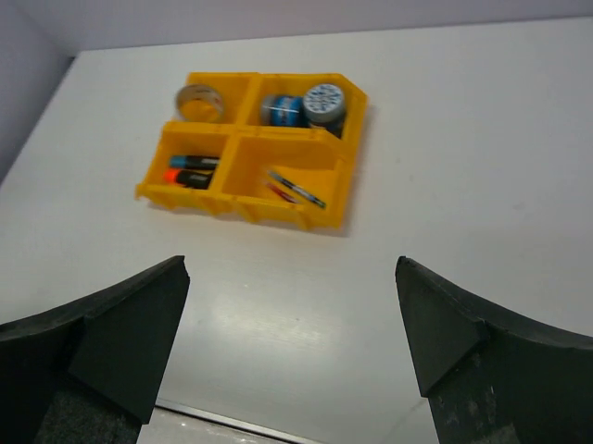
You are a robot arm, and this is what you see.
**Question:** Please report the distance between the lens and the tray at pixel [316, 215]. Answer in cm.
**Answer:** 50.0 centimeters.

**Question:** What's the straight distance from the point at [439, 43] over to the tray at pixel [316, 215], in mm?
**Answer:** ~408 millimeters

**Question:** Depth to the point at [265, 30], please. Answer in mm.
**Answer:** The camera is 743 millimeters from the point at [265, 30].

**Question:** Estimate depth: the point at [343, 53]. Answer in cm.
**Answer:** Around 68.8 centimeters.

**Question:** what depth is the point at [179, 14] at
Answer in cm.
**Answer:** It's roughly 74.9 centimeters from the lens.

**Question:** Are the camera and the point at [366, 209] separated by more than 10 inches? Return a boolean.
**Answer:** True

